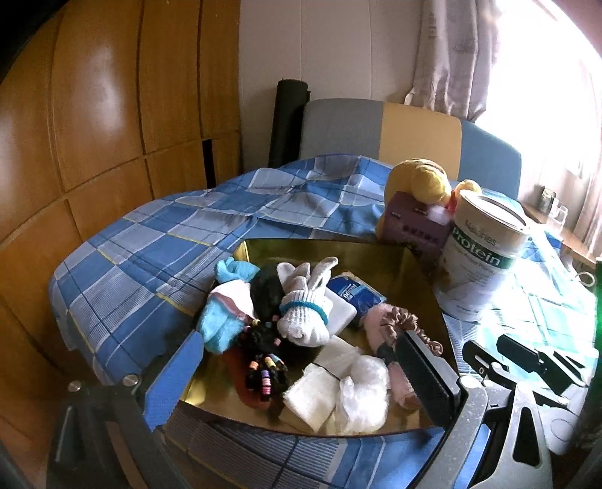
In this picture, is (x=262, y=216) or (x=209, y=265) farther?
(x=262, y=216)

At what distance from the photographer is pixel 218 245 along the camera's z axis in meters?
0.441

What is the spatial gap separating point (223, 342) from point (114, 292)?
0.945 feet

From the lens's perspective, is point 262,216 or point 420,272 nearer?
point 420,272

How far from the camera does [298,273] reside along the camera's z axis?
0.888 feet

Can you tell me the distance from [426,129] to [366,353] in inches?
38.38

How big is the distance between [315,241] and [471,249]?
0.230 meters

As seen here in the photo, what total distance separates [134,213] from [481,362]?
86.9cm

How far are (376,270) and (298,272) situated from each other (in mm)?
153

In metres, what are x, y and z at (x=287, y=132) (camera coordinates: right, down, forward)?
(-0.060, -0.660, 1.038)

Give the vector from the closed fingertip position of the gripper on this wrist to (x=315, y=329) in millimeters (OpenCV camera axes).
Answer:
(15, 28, 82)

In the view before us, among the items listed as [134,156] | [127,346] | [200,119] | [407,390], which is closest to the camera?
[407,390]

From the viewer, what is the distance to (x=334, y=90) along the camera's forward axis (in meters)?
0.977

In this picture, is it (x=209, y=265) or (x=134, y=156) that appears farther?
(x=134, y=156)

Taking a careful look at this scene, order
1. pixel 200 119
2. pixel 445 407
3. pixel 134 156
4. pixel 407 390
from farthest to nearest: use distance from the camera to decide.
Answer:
pixel 200 119 > pixel 134 156 > pixel 407 390 > pixel 445 407

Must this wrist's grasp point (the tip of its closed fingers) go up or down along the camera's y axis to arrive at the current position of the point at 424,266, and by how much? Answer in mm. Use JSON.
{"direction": "up", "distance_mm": 28}

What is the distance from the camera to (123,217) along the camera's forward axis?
59.4 cm

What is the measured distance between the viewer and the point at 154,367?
0.070m

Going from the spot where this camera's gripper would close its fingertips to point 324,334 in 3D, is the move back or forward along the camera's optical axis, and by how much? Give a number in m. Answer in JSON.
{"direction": "forward", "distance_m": 0.087}

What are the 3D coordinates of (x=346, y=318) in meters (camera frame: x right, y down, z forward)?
(0.053, 0.062, 0.247)

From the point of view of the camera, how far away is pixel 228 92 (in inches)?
40.85

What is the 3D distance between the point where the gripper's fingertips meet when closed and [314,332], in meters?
0.087

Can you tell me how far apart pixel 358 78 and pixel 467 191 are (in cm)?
106.7

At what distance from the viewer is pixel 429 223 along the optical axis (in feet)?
0.952

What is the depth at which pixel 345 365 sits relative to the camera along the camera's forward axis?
210mm

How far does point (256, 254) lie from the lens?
0.380 meters

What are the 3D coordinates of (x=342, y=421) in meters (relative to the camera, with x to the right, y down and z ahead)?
(0.034, 0.125, 0.149)
